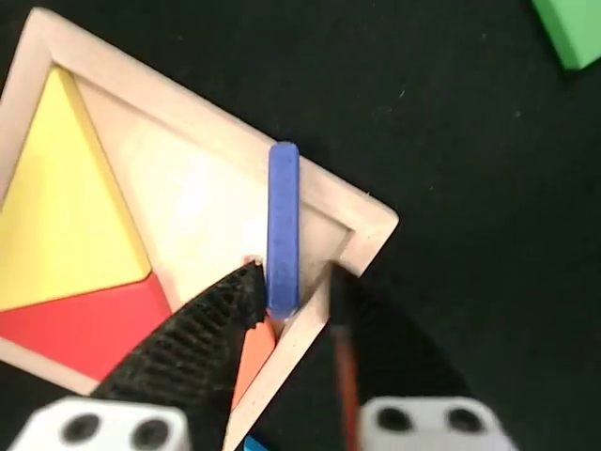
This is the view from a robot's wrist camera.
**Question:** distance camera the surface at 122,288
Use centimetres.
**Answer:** ~15.1 cm

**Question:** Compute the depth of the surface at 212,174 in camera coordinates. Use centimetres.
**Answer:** ~14.2 cm

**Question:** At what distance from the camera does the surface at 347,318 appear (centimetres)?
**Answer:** ~10.6 cm

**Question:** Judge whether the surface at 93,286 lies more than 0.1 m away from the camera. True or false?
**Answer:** true

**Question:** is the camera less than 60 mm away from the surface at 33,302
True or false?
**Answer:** false

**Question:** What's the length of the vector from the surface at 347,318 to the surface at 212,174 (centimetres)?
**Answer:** ~6.7 cm

